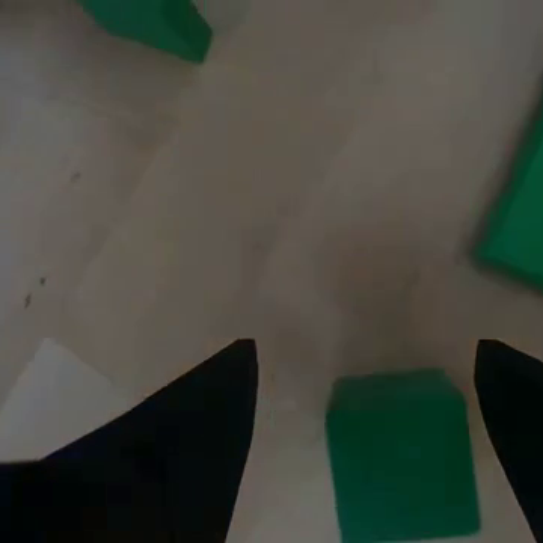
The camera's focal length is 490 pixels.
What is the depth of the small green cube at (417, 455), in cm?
10.2
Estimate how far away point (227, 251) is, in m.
0.133
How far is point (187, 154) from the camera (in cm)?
13.4
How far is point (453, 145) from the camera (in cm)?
12.9
